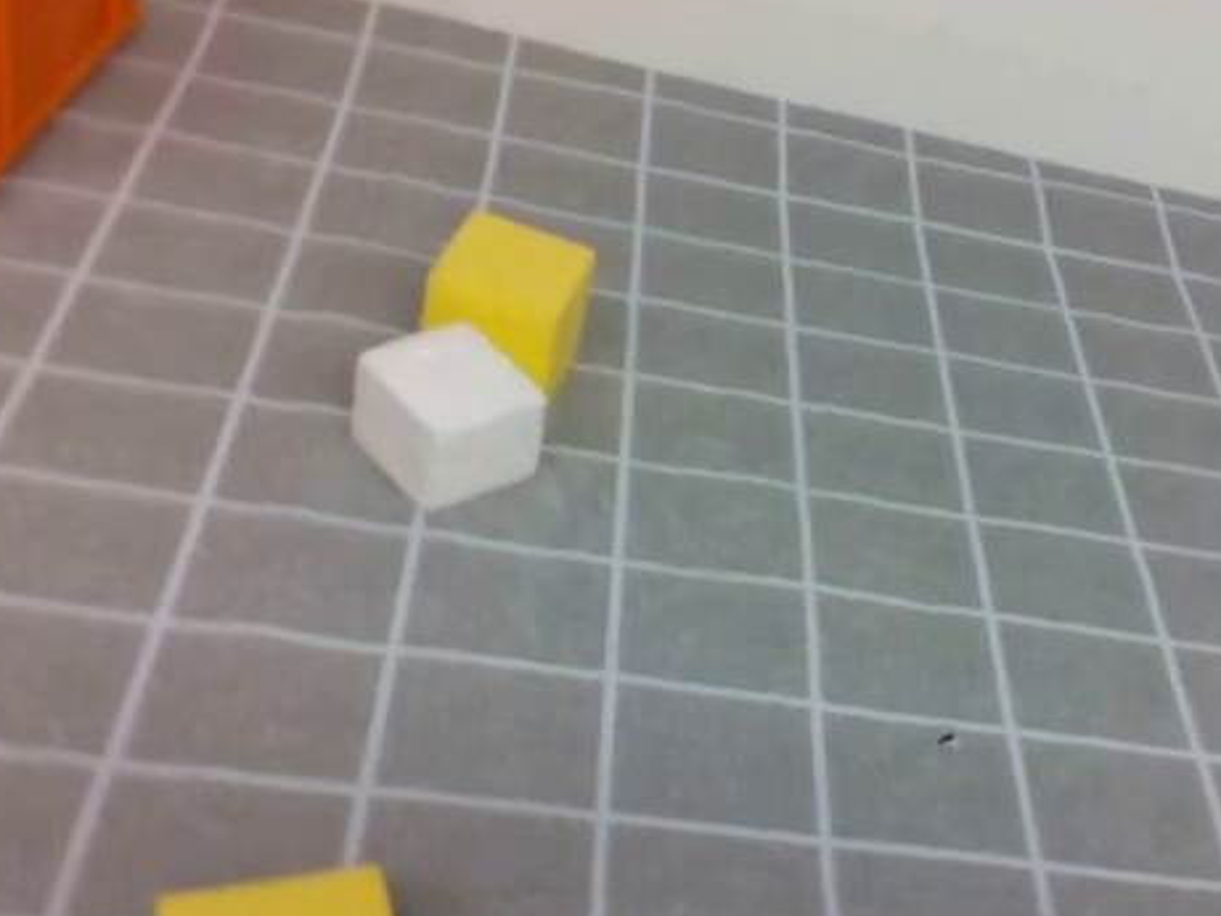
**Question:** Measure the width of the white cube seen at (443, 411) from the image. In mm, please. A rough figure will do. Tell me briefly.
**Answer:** 47 millimeters or so.

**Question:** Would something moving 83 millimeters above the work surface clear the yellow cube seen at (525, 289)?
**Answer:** yep

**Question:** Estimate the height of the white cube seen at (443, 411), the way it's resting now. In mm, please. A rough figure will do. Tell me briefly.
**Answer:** Its top is 29 millimeters up.

